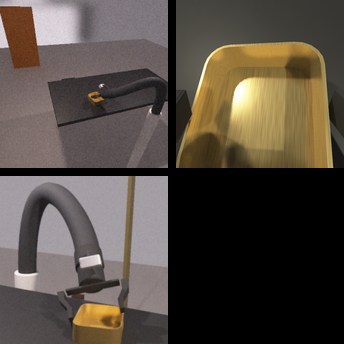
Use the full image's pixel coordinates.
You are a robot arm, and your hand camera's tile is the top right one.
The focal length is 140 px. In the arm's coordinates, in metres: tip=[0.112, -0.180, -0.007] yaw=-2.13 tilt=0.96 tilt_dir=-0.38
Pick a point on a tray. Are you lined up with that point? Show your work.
Tray: at (260, 109)
Spot straight below the gripper: (265, 113)
Error right in the picture ~ -0.005 m
Error up in the picture ~ 0.004 m
Picture right, in the arm's axes = (cos(yaw), sin(yaw)) = (cos(-2.13), sin(-2.13)) = (-0.531, -0.848)
Picture up, in the arm's axes = (-sin(yaw), cos(yaw)) = (0.848, -0.531)
Move = error right * picture right + error up * picture up = -0.005 * (-0.531, -0.848) + 0.004 * (0.848, -0.531) = (0.006, 0.002) m
Goal = tip + move = (0.112, -0.180) + (0.006, 0.002) = (0.118, -0.178) m
Distance to move = sqrt(0.006**2 + 0.002**2) = 0.006 m
Lined up (within 0.02 m)? 0.006 < 0.02, so yes
